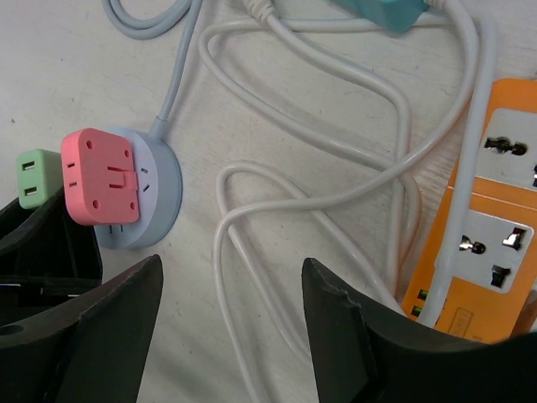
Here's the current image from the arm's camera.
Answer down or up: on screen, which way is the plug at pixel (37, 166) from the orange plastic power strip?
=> up
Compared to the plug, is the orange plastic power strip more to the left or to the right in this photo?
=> right
